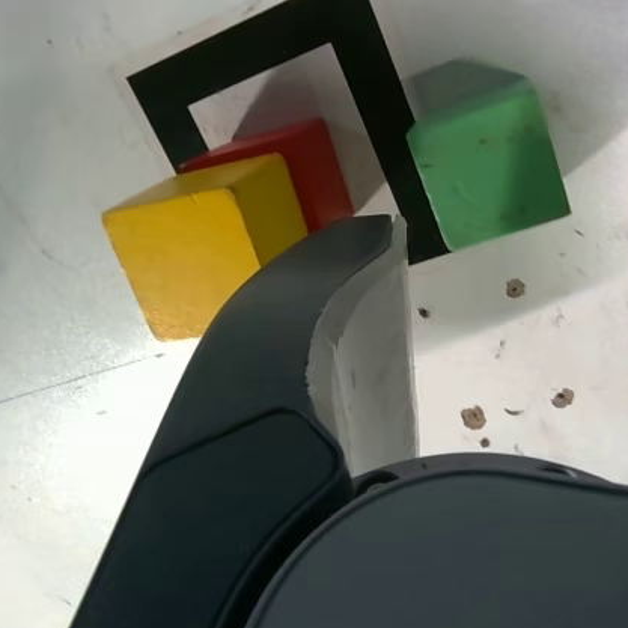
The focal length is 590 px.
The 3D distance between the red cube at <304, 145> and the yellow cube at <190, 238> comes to 0.057 meters.
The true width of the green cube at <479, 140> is 0.039 meters.
